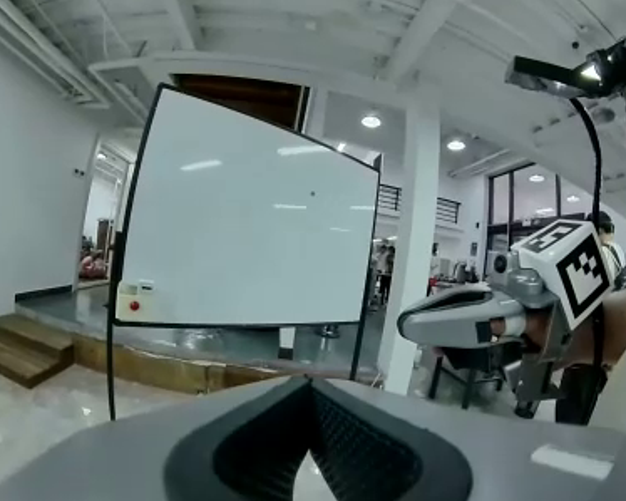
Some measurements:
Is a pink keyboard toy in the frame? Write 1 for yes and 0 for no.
0
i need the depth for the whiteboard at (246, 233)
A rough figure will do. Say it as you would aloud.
One hundred one centimetres
